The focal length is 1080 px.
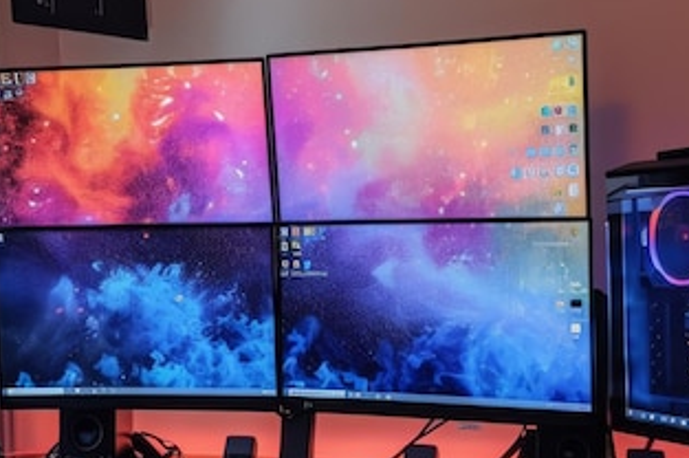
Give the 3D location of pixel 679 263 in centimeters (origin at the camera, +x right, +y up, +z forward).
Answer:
(47, -5, 156)

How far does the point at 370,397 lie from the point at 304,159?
1.43 ft

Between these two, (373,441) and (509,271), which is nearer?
(509,271)

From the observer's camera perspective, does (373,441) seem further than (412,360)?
Yes

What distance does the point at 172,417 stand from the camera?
7.47ft

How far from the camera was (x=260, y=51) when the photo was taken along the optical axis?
7.36ft

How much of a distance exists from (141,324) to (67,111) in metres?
0.42

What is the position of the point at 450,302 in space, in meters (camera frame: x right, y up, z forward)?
(0.17, -0.12, 1.73)

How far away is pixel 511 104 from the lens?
1.78 m

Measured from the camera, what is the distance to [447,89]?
5.96ft

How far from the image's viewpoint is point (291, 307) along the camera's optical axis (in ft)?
6.03

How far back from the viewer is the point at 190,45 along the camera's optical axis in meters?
2.31

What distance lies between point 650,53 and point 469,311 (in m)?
0.59

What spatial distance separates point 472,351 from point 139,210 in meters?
0.67

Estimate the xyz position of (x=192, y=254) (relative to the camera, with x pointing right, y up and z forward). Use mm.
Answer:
(-267, -44, 1882)

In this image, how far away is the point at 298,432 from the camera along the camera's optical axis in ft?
6.31

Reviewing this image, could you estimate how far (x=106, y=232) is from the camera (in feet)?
6.25

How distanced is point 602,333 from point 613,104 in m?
0.48

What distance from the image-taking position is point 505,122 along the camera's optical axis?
179 centimetres

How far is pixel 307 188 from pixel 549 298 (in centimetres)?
49
